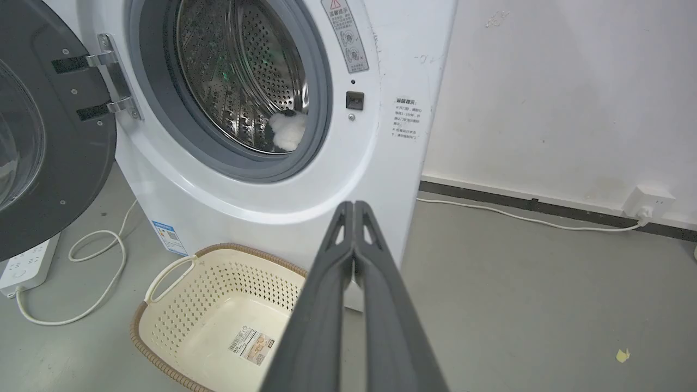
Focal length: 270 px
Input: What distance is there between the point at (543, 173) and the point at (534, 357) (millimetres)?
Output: About 539 mm.
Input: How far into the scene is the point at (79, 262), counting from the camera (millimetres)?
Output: Around 710 mm.
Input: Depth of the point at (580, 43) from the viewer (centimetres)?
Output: Maybe 62 cm.
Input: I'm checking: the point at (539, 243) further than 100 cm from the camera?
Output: No
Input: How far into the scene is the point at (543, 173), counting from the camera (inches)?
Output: The point at (543, 173) sits about 32 in away.
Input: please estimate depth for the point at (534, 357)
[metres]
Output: The depth is 0.53 m.
